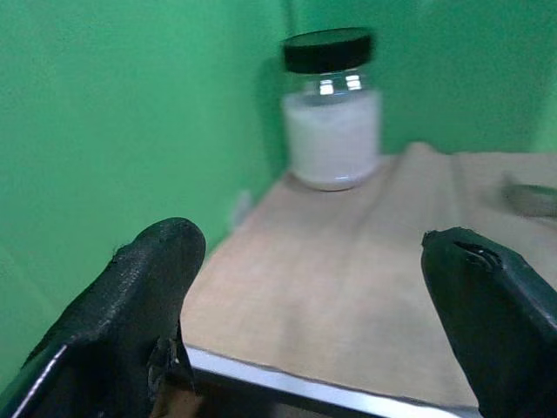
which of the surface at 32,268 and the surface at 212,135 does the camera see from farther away surface at 212,135
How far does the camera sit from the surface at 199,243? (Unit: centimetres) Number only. 10.0
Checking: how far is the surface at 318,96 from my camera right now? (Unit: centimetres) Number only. 35.8
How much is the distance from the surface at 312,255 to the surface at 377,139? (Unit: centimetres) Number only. 17.8
